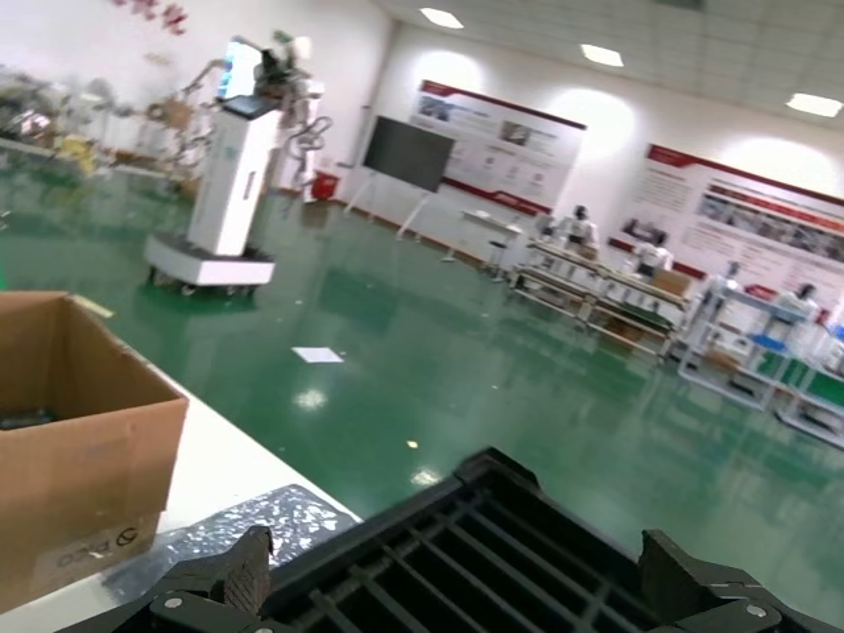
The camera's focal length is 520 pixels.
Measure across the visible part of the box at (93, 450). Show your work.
Physical size ≈ 24.3 cm
Opposite edges: (93, 317), (93, 572)
Size in pixels = 572 − 317 = 255 px
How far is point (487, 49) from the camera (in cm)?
922.1
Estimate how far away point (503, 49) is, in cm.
914.6
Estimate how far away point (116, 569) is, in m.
0.448
